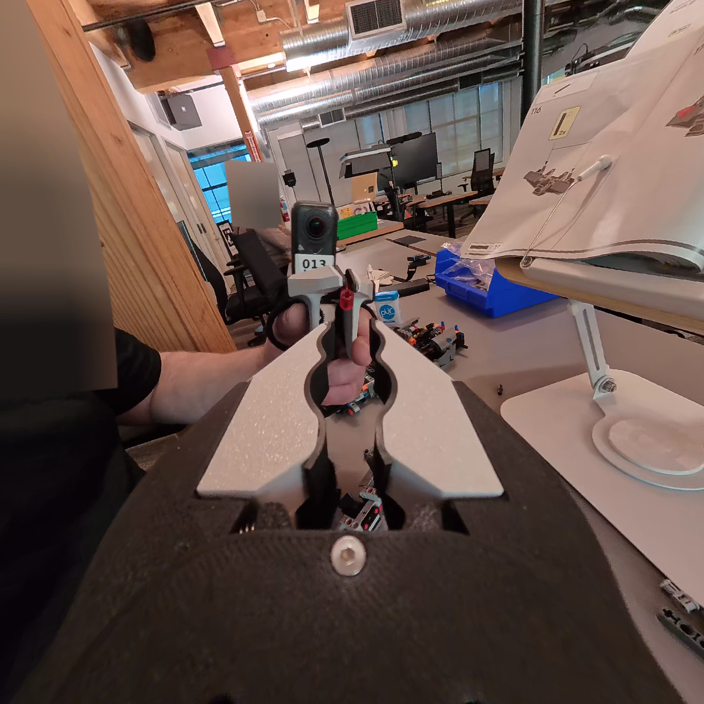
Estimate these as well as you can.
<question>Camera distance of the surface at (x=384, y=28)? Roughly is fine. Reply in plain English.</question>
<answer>Measured from the camera, the surface at (x=384, y=28) is 354 cm away.</answer>
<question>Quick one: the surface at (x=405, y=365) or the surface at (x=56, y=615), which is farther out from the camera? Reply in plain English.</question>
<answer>Comparing how far the surface at (x=56, y=615) and the surface at (x=405, y=365) are from the camera, the farther is the surface at (x=56, y=615).</answer>
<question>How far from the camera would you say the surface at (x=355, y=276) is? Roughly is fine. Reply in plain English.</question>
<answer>Looking through the camera, the surface at (x=355, y=276) is about 17 cm away.</answer>
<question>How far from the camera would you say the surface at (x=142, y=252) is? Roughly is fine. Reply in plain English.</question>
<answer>The range from the camera to the surface at (x=142, y=252) is 54 cm.</answer>
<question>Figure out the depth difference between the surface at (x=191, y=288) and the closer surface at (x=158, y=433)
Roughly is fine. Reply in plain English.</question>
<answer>Compared with the surface at (x=158, y=433), the surface at (x=191, y=288) is farther from the lens by 16 cm.</answer>
